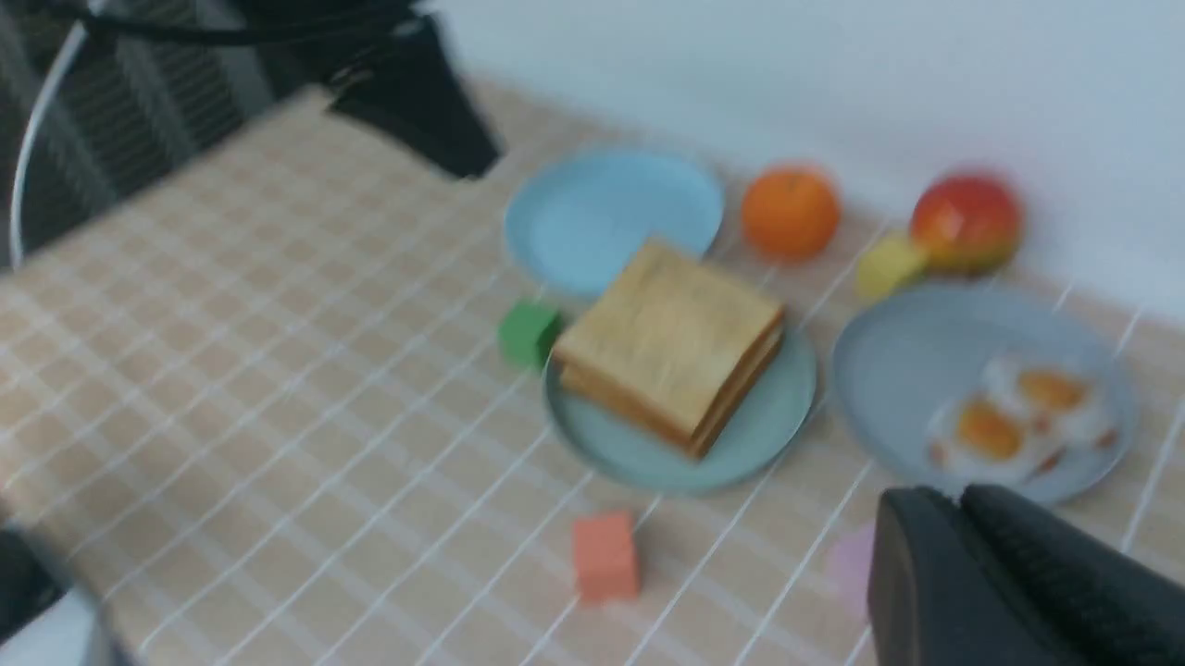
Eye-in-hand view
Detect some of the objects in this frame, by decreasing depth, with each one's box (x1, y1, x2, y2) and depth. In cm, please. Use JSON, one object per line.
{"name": "light blue plate", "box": [505, 148, 725, 299], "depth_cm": 72.7}
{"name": "orange fruit", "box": [742, 166, 842, 261], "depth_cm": 63.9}
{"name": "yellow block", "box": [856, 233, 928, 303], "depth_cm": 61.2}
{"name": "green block", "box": [498, 301, 562, 371], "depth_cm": 60.4}
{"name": "gray plate", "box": [830, 286, 1138, 503], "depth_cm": 59.5}
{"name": "red apple", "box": [910, 173, 1024, 275], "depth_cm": 59.5}
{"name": "light green plate", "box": [543, 327, 817, 494], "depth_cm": 57.4}
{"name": "sandwich bread", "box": [553, 240, 784, 459], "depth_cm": 56.1}
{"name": "fried egg", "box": [982, 354, 1117, 449], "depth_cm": 53.9}
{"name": "fried egg", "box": [929, 394, 1063, 486], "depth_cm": 53.2}
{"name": "orange block", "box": [572, 511, 641, 604], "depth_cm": 47.1}
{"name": "pink object", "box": [826, 523, 875, 621], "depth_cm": 45.8}

